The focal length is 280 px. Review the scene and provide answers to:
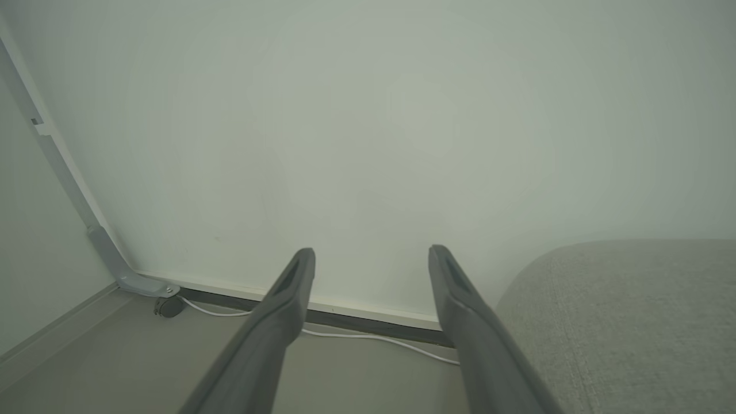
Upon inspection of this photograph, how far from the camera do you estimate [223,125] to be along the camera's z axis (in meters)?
0.478

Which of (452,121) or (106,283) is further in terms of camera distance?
(106,283)

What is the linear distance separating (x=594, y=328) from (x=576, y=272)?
6.3 cm

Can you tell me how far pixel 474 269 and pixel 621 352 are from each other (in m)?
0.316

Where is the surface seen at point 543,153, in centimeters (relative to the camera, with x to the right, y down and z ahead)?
(22.7, -7.0, 35.2)

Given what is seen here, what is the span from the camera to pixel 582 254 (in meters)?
0.251

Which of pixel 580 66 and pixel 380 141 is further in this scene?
pixel 380 141

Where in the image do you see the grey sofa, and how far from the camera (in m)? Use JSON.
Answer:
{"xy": [620, 321], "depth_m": 0.172}

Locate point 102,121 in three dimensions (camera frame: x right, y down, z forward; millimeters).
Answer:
(-540, -182, 558)

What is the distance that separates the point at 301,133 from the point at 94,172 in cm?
58.1

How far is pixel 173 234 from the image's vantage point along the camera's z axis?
0.670 metres

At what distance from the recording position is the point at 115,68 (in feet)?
1.593

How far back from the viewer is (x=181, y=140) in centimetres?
52.1

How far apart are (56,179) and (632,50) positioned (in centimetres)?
105.8

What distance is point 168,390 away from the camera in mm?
527

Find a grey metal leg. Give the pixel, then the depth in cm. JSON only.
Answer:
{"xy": [110, 252], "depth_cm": 72.1}

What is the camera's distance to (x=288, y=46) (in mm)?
381

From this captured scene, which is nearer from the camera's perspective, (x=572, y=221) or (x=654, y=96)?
(x=654, y=96)

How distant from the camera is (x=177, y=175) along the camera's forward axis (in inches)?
22.42

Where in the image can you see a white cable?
[356,336]
